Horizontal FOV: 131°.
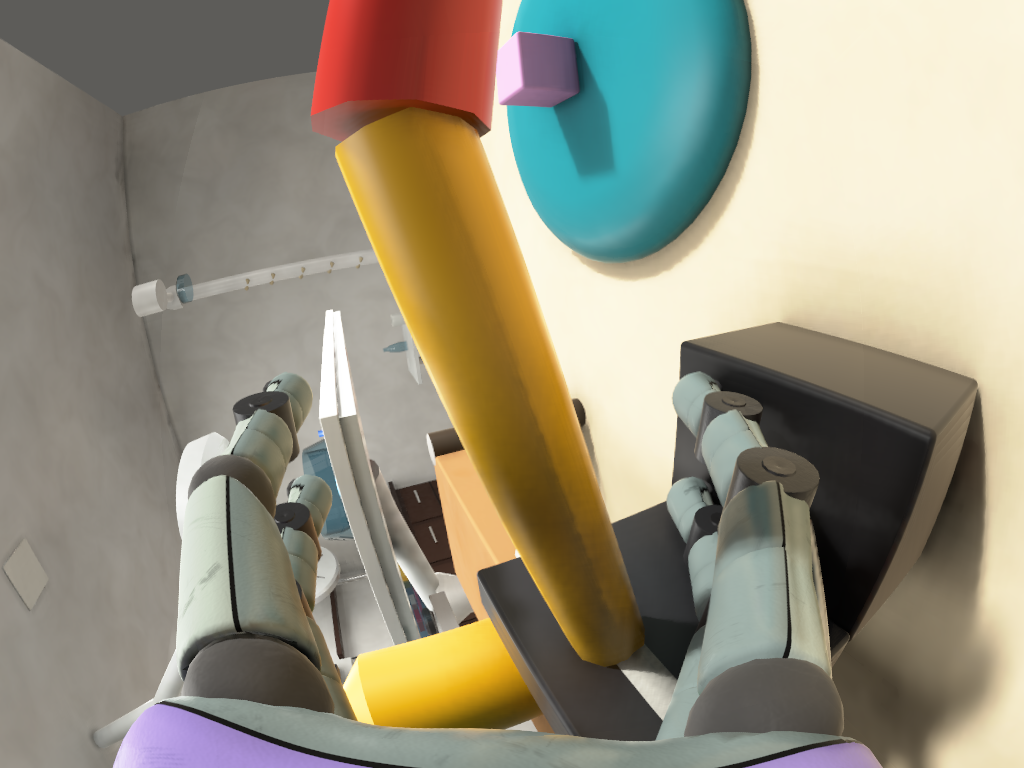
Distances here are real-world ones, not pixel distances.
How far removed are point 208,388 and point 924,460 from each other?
459.1 cm

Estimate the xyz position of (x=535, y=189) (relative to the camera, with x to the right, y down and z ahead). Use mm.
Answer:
(17, -138, 297)

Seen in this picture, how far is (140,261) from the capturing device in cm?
298.5

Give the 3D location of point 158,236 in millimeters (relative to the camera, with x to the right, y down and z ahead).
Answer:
(-3183, -1328, 3002)

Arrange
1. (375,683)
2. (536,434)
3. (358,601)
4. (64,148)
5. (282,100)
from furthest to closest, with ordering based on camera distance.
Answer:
(358,601) > (282,100) > (64,148) > (375,683) > (536,434)

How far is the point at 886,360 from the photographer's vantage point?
108 millimetres

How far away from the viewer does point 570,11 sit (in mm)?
195

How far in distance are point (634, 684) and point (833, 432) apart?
0.262 feet

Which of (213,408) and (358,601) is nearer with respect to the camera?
(213,408)

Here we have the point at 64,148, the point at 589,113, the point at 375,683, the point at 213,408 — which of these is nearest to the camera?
the point at 375,683

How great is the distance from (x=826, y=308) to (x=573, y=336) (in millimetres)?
209

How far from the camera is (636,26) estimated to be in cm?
15.8

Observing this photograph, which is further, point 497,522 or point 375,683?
point 497,522

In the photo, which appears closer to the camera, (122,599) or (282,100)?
(122,599)

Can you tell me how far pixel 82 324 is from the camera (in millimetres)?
2079

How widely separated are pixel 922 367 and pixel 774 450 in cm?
8.0

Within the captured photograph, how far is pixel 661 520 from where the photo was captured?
0.152 metres

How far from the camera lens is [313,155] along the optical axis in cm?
338.5

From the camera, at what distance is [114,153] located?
7.979 feet

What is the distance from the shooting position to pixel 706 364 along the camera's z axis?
133mm

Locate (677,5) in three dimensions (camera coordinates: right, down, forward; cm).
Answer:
(7.1, -16.3, 13.5)

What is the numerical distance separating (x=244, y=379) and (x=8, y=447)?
2.545 m

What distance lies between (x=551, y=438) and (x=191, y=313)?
443.6 cm
